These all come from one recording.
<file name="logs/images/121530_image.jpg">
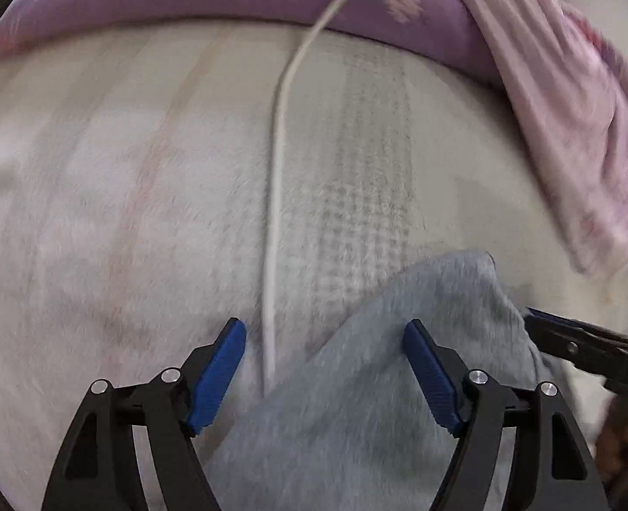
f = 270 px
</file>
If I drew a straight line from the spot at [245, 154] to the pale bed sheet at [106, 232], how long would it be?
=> 3.4 inches
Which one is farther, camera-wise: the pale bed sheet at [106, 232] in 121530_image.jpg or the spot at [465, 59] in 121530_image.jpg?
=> the spot at [465, 59] in 121530_image.jpg
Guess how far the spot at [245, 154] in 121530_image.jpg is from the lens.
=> 5.2 inches
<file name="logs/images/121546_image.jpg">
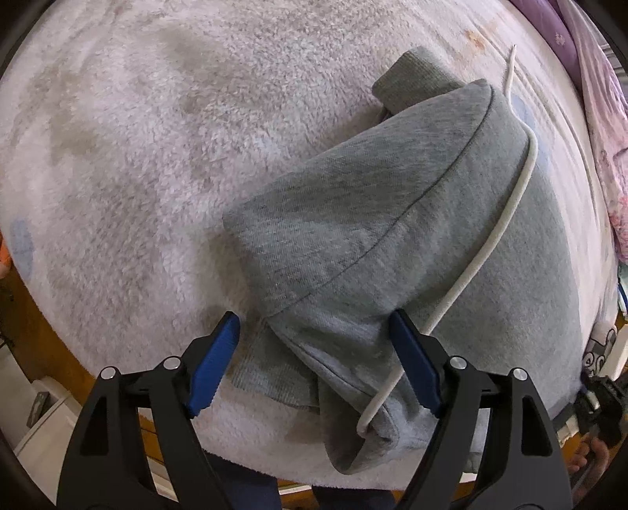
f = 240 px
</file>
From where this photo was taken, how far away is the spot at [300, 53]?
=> 7.6 inches
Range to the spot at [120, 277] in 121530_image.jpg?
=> 4.2 inches
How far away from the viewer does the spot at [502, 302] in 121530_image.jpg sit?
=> 4.7 inches
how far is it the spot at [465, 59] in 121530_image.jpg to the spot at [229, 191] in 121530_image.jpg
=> 10.6 inches
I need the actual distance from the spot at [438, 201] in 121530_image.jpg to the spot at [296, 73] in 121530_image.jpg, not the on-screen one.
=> 5.1 inches
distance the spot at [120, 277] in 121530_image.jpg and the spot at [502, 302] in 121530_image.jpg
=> 7.9 inches
